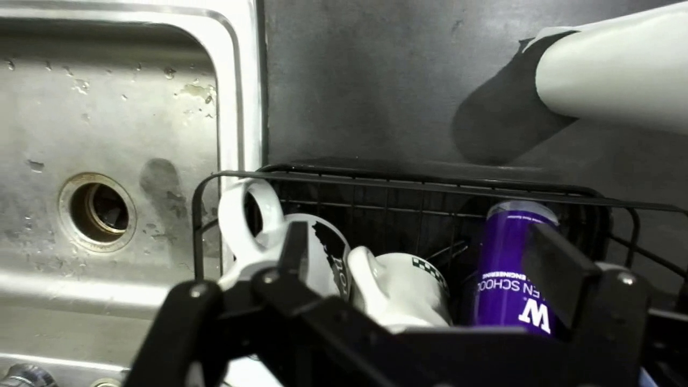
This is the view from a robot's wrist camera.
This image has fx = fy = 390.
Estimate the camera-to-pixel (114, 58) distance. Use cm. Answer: Approximately 47.9 cm.
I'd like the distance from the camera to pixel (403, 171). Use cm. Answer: Roughly 35.3 cm.
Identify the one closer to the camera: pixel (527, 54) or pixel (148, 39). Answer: Pixel (527, 54), I think.
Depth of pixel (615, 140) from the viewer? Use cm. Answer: About 32.5 cm from the camera.
